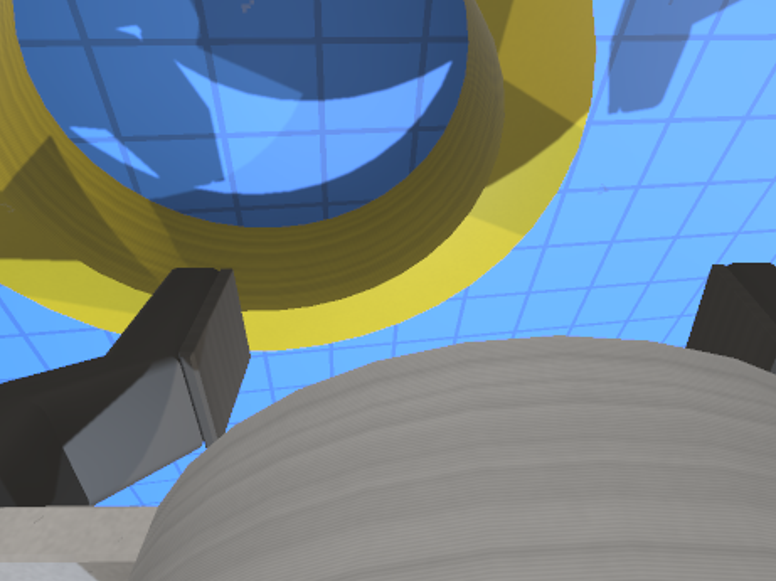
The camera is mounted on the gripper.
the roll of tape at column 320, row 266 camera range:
12.3 centimetres
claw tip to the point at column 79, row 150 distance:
7.9 centimetres
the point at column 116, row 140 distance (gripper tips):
7.3 centimetres
